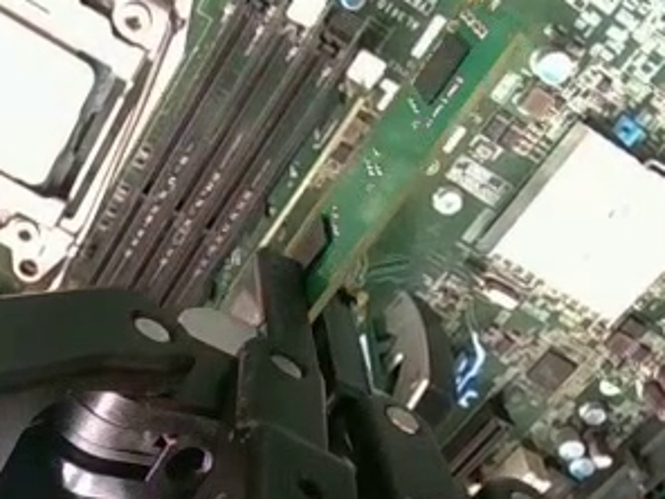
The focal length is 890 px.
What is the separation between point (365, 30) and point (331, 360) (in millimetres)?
116

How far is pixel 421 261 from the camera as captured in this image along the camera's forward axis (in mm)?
266

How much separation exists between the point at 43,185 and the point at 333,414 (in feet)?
0.47

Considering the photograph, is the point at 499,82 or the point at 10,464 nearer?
the point at 10,464

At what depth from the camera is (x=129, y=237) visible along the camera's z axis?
0.838 ft

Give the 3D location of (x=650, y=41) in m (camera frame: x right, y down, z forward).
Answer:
(0.079, -0.051, 0.242)

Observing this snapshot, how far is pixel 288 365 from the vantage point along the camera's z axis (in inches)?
5.23

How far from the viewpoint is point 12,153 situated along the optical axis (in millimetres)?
239

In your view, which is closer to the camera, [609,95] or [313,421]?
[313,421]

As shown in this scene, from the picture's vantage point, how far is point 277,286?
154 mm

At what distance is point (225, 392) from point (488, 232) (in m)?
0.15

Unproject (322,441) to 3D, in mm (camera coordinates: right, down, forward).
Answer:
(-1, 25, 114)

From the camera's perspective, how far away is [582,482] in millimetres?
294

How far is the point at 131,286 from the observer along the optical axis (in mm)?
261

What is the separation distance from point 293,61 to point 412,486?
14.5cm

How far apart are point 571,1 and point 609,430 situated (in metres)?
0.14

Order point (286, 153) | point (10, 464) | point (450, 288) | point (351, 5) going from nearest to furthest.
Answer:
1. point (10, 464)
2. point (351, 5)
3. point (286, 153)
4. point (450, 288)

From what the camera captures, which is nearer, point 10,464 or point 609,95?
point 10,464

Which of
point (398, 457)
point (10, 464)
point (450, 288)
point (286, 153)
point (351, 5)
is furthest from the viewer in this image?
point (450, 288)

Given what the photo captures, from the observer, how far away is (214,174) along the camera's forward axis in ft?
0.82

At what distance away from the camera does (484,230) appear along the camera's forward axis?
0.26m

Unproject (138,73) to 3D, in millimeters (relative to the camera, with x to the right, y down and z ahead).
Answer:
(-51, -46, 234)

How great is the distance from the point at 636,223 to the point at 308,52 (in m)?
0.10
